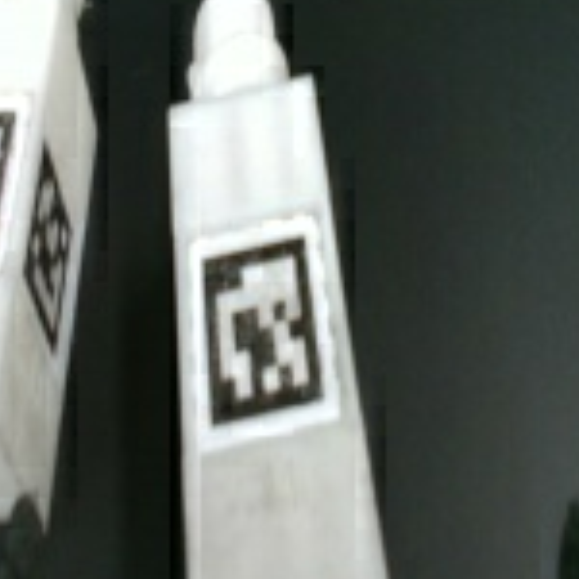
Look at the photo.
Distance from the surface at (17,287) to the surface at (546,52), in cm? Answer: About 14.0 centimetres apart.
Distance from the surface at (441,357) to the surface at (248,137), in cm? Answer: About 5.3 centimetres apart.
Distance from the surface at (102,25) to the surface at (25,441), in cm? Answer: About 8.3 centimetres apart.
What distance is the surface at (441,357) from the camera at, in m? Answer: Approximately 0.141 metres.
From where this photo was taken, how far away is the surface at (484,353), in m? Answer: I'd estimate 0.141 metres.
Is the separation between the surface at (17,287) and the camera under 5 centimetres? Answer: Nope
